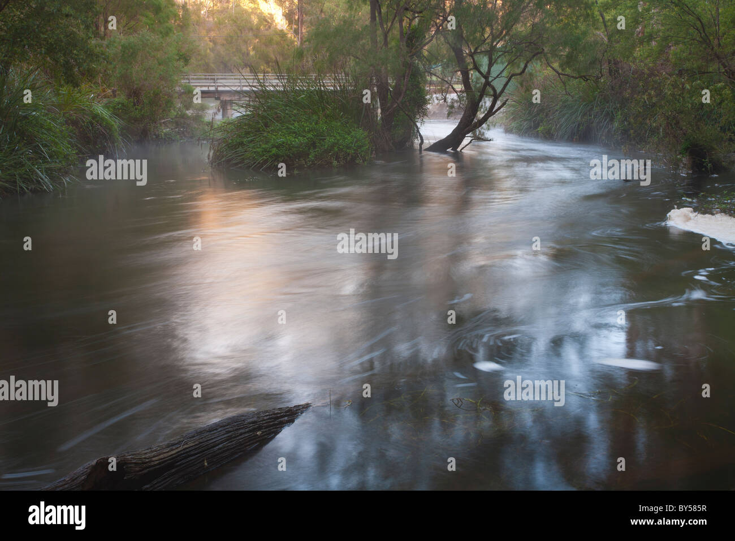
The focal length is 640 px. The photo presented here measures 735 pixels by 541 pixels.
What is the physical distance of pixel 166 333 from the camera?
5793 mm

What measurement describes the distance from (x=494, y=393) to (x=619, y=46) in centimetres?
1249

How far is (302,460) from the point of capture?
3.74m

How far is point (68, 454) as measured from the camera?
3.83 m

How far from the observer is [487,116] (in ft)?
69.9

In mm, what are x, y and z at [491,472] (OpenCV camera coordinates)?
(698, 1139, 3611)

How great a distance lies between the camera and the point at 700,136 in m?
14.9

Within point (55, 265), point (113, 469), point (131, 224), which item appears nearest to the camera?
point (113, 469)

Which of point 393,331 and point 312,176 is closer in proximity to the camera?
point 393,331

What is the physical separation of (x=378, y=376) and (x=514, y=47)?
1598cm

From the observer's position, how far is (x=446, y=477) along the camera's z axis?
3553 millimetres

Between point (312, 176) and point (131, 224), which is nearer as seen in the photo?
point (131, 224)

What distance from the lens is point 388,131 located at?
22281 mm

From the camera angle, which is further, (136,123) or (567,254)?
(136,123)

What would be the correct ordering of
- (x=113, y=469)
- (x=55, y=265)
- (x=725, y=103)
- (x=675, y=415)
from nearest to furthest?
(x=113, y=469)
(x=675, y=415)
(x=55, y=265)
(x=725, y=103)

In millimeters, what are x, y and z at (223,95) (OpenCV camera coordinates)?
(-11077, -13427, 49188)

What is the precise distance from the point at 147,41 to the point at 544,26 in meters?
16.0

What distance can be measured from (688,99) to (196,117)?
24514 mm

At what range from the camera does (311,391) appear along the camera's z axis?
181 inches

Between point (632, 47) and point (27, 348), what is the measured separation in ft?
43.3

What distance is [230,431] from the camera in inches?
151

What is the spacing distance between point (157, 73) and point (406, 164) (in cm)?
1244

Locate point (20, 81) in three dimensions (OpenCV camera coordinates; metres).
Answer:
(-7.33, -4.00, 13.51)
